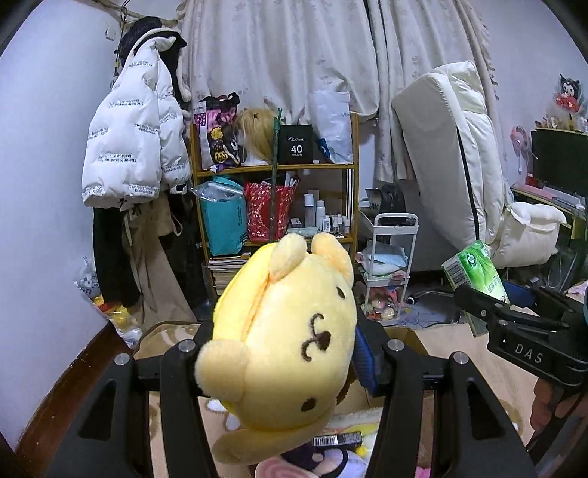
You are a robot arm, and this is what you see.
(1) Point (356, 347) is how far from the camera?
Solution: 8.5 centimetres.
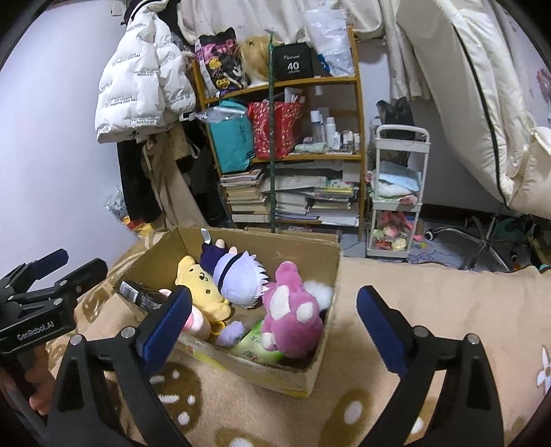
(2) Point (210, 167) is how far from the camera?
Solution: 109.1 centimetres.
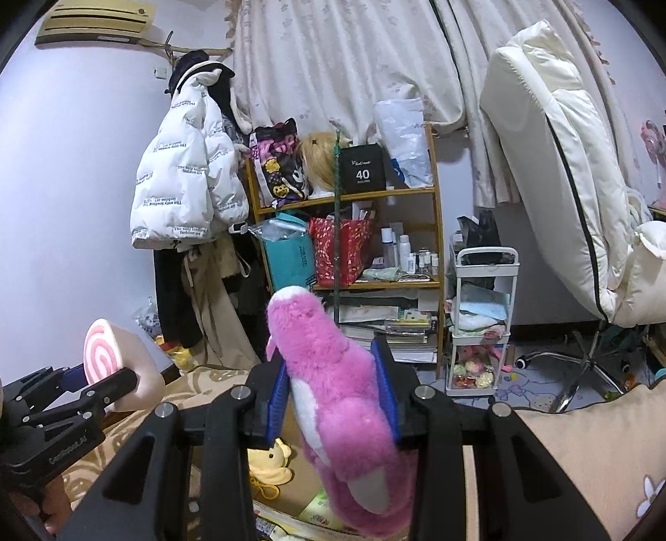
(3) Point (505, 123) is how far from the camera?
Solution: 57.6 centimetres.
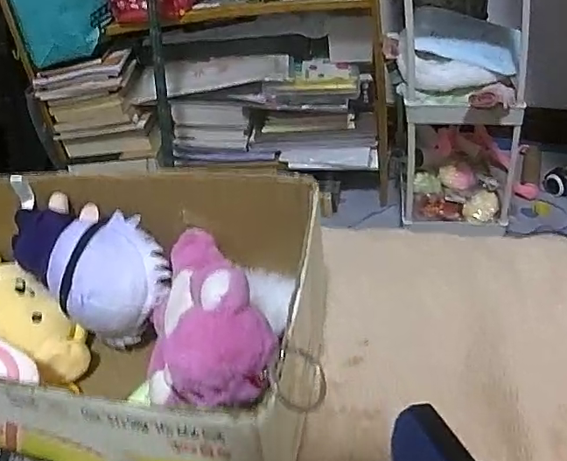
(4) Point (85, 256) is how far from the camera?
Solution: 28.1 centimetres.
